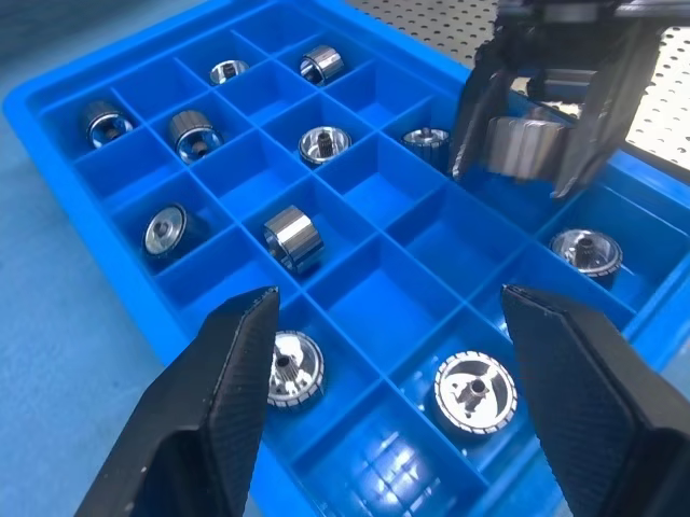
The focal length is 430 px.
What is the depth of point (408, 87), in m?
0.283
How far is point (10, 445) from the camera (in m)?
0.206
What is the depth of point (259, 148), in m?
0.271
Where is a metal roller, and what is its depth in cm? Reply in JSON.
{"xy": [293, 239], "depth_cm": 22.2}
